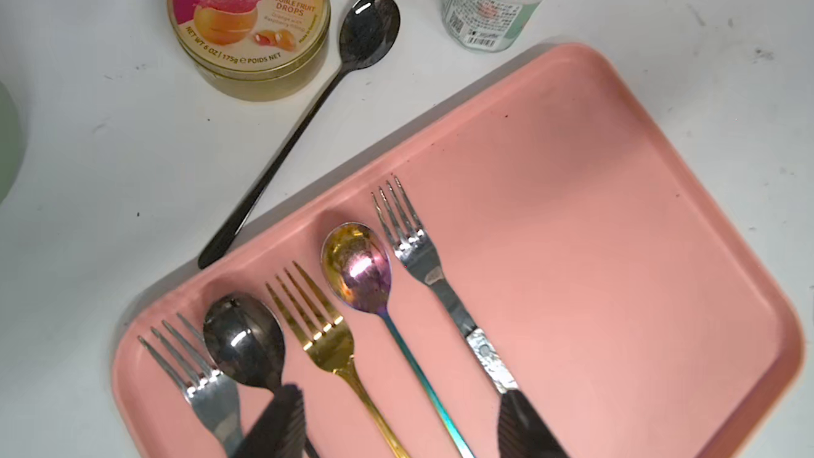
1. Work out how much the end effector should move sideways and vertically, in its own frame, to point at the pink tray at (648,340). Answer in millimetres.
165 mm to the right, 135 mm down.
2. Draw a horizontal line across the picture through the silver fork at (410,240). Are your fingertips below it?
Yes.
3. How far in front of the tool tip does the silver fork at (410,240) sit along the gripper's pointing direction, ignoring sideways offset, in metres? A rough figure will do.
0.16 m.
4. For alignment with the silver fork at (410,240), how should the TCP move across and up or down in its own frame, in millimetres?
3 mm to the right, 73 mm down.
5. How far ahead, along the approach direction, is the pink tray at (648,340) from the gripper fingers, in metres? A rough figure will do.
0.14 m.
